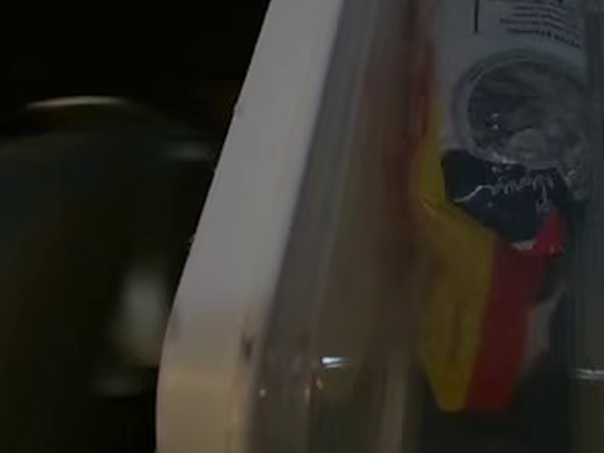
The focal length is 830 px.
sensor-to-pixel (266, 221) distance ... 3 inches
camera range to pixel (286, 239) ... 3 inches
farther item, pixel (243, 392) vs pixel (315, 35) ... pixel (315, 35)
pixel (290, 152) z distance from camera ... 3 inches
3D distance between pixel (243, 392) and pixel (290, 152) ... 1 inch
